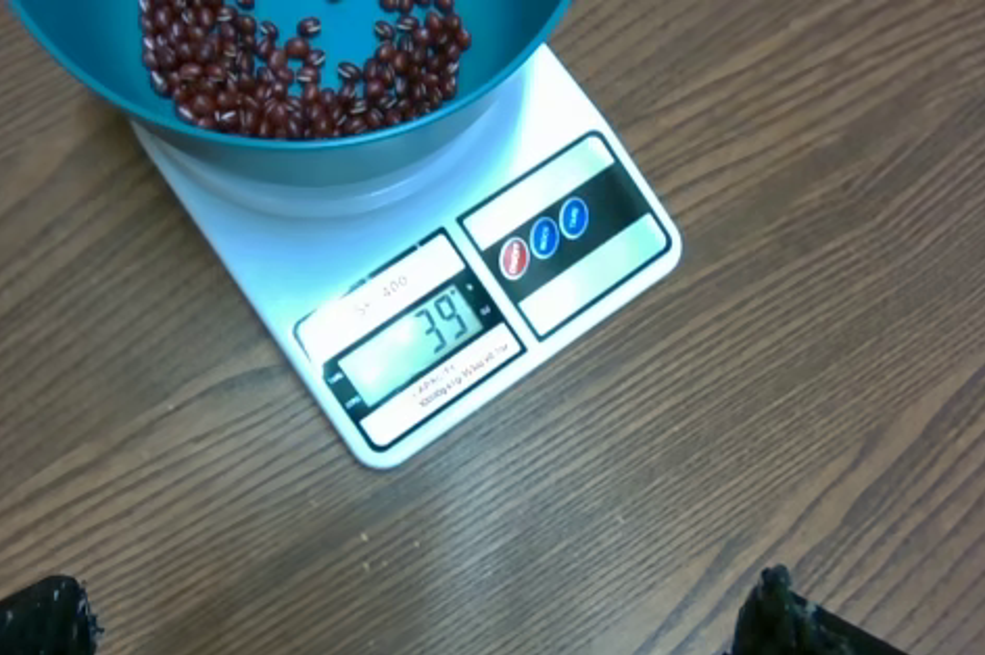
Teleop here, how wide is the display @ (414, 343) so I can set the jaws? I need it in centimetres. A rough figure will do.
I'd estimate 2 centimetres.
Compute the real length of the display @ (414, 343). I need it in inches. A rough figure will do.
around 2 inches
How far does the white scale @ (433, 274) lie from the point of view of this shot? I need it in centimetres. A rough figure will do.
Somewhere near 25 centimetres.
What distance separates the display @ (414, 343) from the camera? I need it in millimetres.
Depth: 246 millimetres.
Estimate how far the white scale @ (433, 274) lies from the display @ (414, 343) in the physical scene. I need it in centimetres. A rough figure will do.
Somewhere around 3 centimetres.
